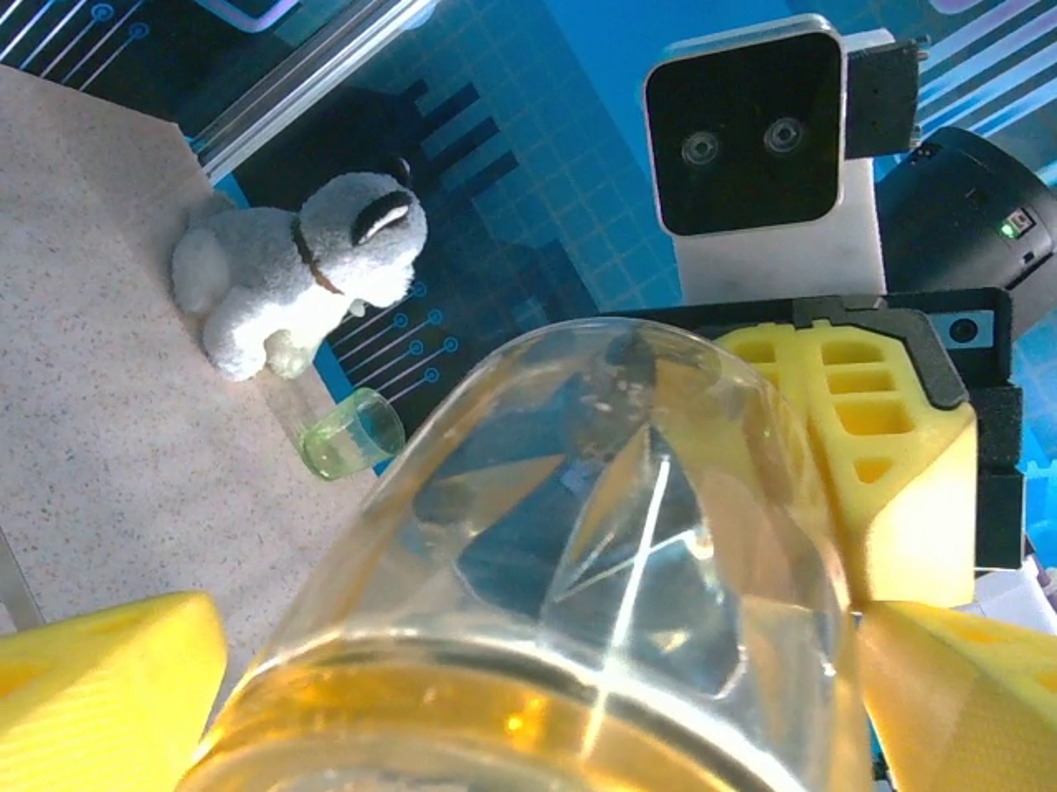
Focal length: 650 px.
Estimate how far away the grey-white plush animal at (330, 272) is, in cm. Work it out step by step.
True span ≈ 21.4 cm
Endpoints: (177, 300), (416, 257)
Span in pixels = √((416 − 177)² + (300 − 257)²) = 243 px
Distance from the camera = focal length × true span / span in pixels = 650 × 21.4 / 243 = 57.2 cm
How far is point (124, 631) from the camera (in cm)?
7.7
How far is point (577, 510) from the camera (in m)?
0.077
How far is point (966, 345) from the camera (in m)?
0.155
